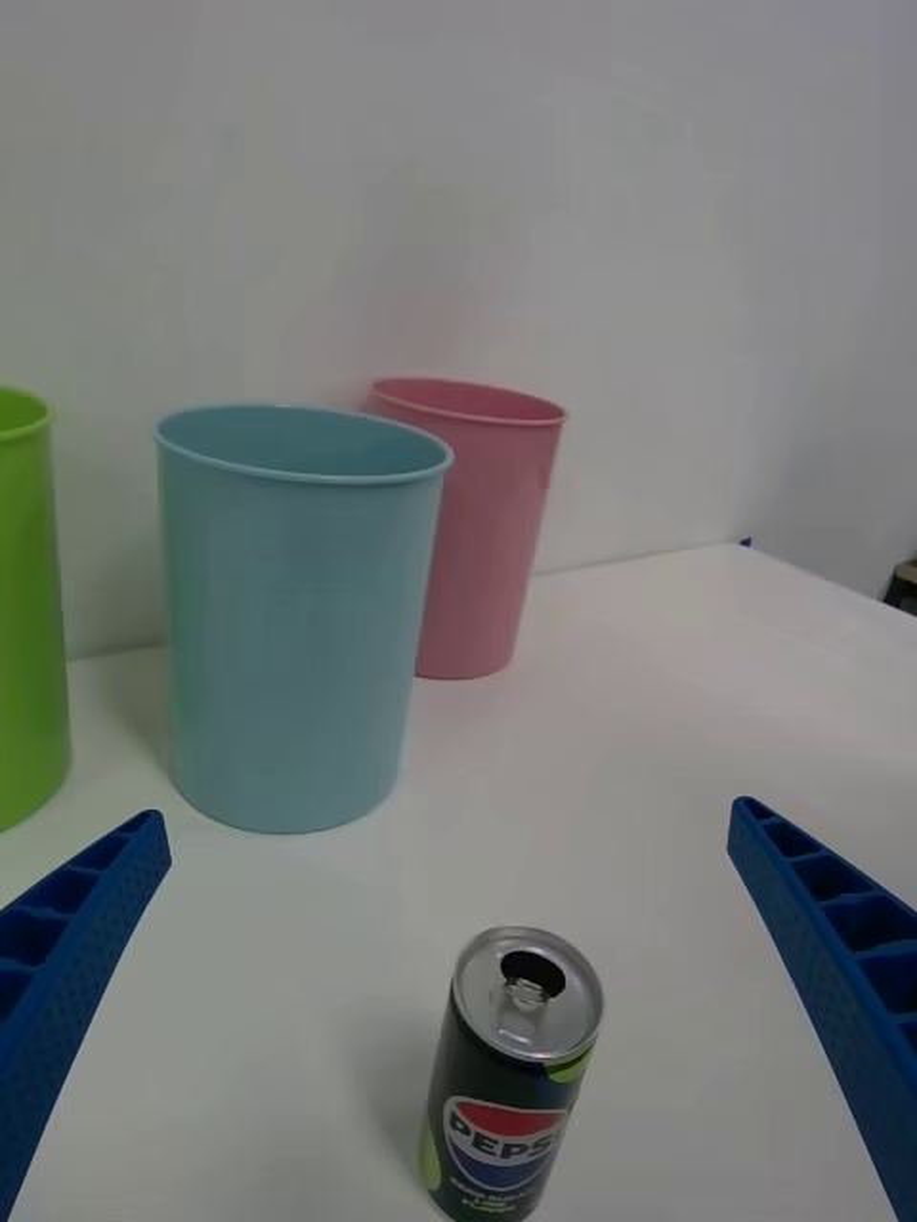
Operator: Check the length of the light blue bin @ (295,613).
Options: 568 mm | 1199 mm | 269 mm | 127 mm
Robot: 269 mm
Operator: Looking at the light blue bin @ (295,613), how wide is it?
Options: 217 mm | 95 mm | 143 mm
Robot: 143 mm
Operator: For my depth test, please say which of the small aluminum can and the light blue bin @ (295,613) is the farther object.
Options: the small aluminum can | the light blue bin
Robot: the light blue bin
